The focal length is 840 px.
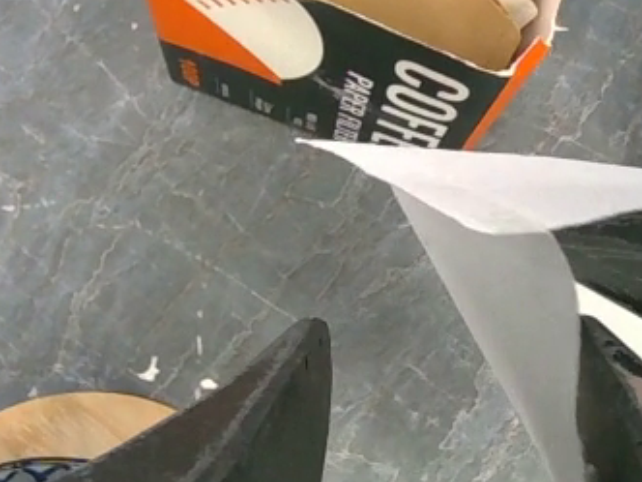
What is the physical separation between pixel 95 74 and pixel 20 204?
0.065m

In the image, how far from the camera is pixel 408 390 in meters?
0.372

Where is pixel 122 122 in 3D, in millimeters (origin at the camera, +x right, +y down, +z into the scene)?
(-85, -52, 387)

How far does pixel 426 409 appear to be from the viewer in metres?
0.371

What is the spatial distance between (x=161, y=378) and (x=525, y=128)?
0.201 metres

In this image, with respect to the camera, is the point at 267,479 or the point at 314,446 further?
the point at 314,446

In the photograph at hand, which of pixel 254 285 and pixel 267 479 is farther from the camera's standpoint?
pixel 254 285

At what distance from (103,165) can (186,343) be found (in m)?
0.086

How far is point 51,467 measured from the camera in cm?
22.8

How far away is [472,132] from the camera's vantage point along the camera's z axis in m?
0.317

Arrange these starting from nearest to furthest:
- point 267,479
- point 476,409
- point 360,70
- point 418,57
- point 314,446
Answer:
point 267,479, point 314,446, point 418,57, point 360,70, point 476,409

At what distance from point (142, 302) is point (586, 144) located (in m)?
0.219

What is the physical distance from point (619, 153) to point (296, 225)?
162mm

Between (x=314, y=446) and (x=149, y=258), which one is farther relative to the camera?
(x=149, y=258)

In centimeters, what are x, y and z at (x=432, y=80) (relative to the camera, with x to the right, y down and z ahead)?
(3.8, -5.5, 28.2)

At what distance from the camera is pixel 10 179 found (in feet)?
1.248

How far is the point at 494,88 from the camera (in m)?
0.270

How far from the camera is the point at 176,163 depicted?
1.263 ft

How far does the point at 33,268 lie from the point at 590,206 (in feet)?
0.957

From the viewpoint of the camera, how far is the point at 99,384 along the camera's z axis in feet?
1.203

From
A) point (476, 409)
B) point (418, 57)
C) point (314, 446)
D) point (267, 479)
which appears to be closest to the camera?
point (267, 479)

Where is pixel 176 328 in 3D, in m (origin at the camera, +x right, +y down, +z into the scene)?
(-0.060, 0.037, 0.373)

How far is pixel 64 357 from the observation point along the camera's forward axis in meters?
0.368
